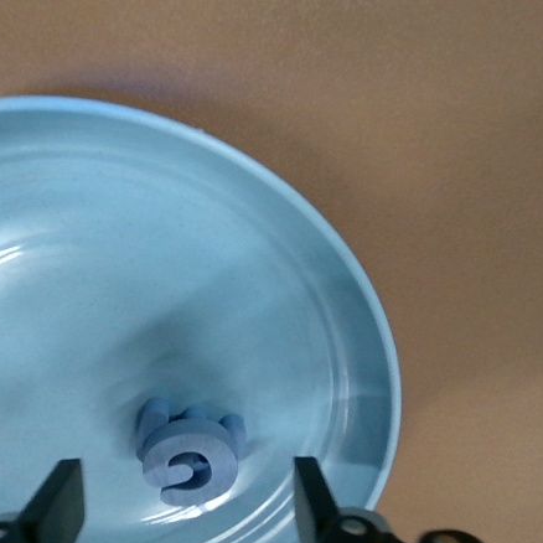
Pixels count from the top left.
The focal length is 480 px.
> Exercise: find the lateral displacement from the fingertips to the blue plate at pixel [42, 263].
Roughly 0.044 m to the left.
